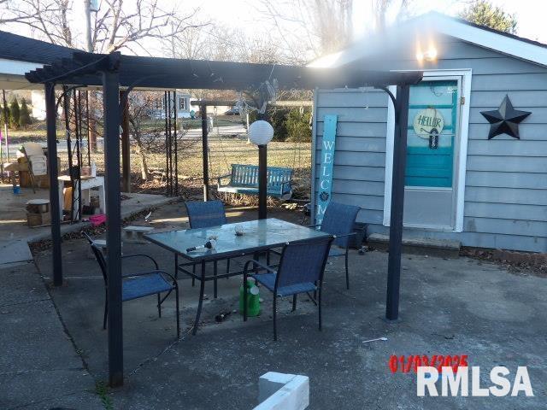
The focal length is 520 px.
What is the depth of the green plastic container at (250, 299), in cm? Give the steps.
Edge pixels: (249, 277), (249, 317)
Physical span ≈ 36.2 cm
Span in pixels = 317 - 277 = 40 px
Depth = focal length · physical span / span in pixels = 520 · 36.2 / 40 = 470.6 cm
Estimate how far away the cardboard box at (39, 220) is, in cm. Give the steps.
Edge pixels: (26, 219), (50, 219)
Physical span ≈ 35.8 cm
Span in pixels = 50 - 26 = 24 px
Depth = focal length · physical span / span in pixels = 520 · 35.8 / 24 = 775.7 cm
